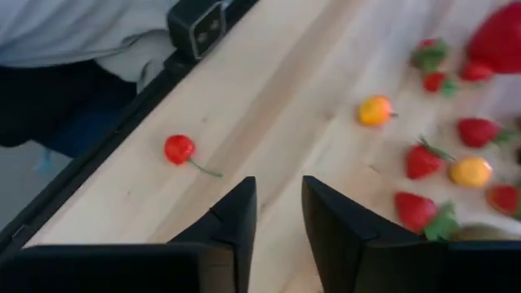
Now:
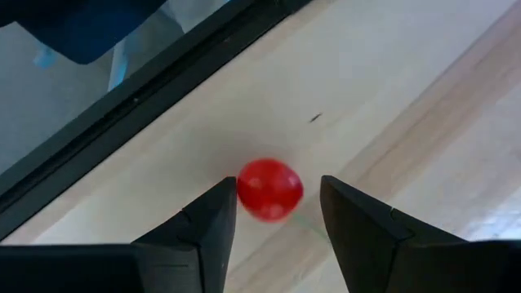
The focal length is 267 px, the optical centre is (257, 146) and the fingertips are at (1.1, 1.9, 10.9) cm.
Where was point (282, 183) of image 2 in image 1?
[185, 146]
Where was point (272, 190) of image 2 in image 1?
[181, 149]
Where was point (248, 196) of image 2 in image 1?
[170, 154]
